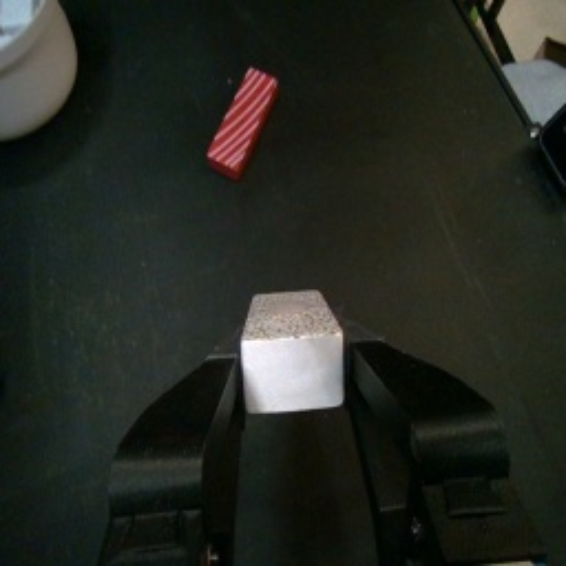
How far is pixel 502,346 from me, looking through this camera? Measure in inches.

9.5 inches.

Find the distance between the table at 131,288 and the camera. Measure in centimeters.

23.7 centimeters.

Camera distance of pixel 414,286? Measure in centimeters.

25.2 centimeters.

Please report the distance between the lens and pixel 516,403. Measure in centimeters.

23.0 centimeters.

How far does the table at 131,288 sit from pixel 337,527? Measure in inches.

6.9 inches.

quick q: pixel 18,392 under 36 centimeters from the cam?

Yes.

